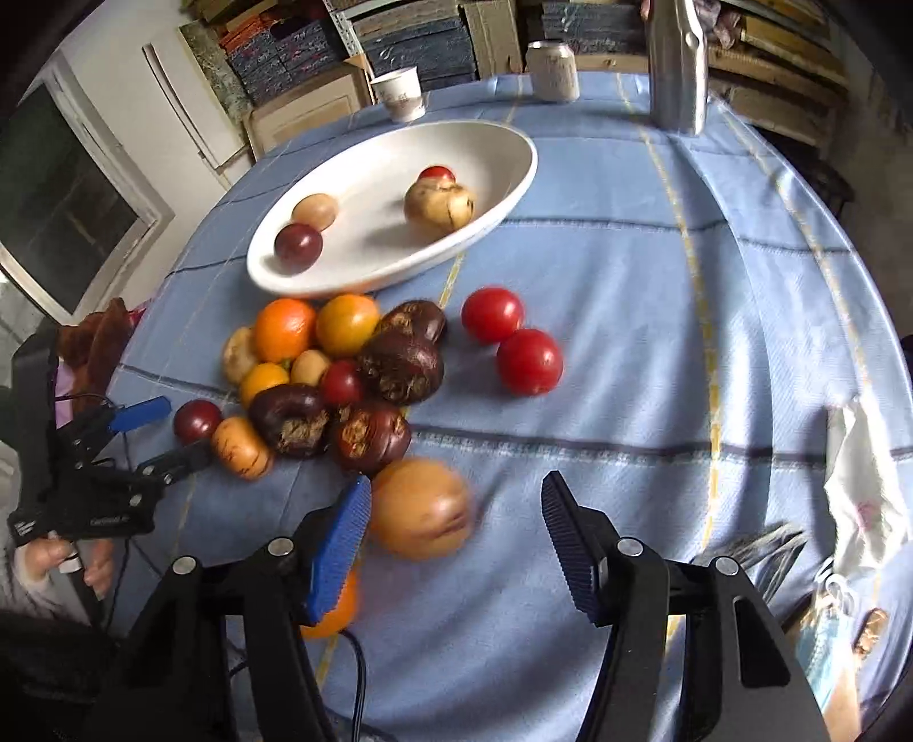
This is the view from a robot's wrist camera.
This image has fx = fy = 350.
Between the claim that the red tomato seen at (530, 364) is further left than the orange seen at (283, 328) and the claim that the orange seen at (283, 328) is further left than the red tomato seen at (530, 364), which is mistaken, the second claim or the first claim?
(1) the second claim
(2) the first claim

2

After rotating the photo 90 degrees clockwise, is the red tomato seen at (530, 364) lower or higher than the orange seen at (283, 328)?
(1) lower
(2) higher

1

